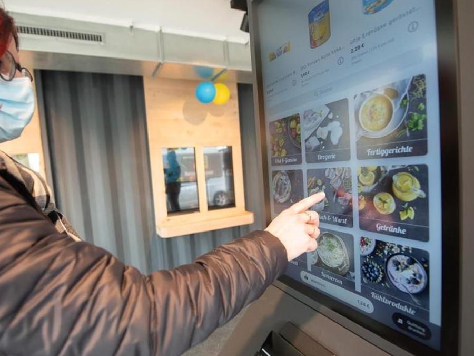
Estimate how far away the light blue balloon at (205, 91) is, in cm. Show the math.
Opposite edges: (205, 81), (205, 104)
Actual span ≈ 24.0 cm
Span in the image = 104 - 81 = 23 px
Focal length ≈ 280 px
Depth = focal length · actual span / span in the image = 280 · 24.0 / 23 = 292.2 cm
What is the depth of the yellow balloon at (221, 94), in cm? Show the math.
Opposite edges: (221, 82), (221, 105)
Actual span ≈ 25.0 cm
Span in the image = 105 - 82 = 23 px
Depth = focal length · actual span / span in the image = 280 · 25.0 / 23 = 304.3 cm
